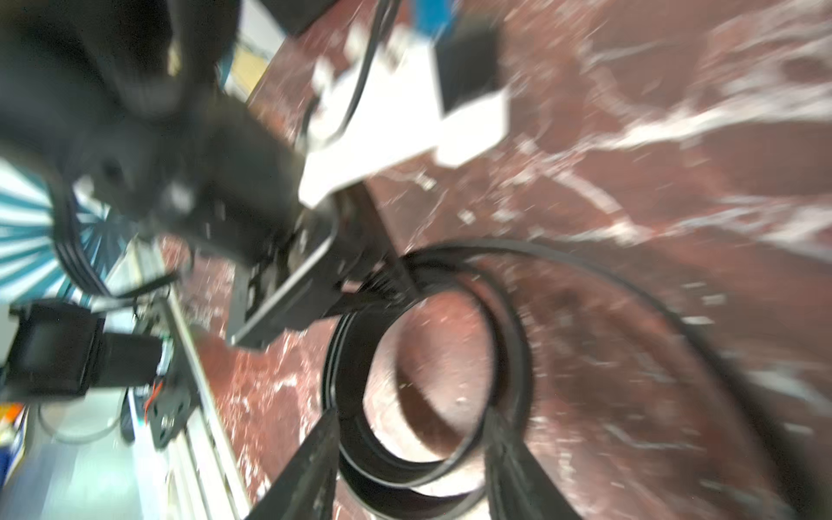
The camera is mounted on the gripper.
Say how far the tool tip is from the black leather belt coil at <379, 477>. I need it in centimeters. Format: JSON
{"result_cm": 10.9}

